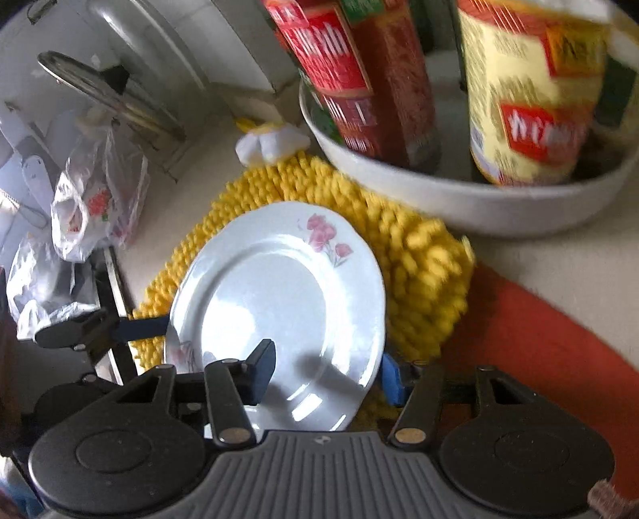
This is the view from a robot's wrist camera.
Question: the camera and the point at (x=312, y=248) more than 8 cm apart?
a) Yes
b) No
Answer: a) Yes

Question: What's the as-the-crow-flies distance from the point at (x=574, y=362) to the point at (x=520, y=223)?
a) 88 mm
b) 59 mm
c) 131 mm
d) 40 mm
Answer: a) 88 mm

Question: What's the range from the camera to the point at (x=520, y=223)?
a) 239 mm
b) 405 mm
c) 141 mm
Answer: c) 141 mm

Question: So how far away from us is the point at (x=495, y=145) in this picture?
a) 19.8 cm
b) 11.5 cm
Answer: b) 11.5 cm

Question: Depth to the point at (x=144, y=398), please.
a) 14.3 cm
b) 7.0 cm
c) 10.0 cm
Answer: b) 7.0 cm

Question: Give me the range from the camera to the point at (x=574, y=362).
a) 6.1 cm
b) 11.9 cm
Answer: b) 11.9 cm

